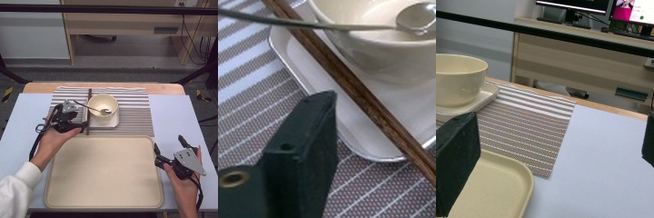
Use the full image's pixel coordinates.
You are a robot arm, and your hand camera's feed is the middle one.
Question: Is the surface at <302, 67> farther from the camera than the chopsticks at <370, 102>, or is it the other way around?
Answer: the surface at <302, 67>

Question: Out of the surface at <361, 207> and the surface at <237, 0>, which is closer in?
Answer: the surface at <361, 207>

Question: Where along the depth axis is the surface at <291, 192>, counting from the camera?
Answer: roughly 7.7 cm

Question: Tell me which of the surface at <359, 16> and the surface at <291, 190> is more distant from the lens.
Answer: the surface at <359, 16>

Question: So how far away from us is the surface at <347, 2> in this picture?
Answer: roughly 22.8 cm

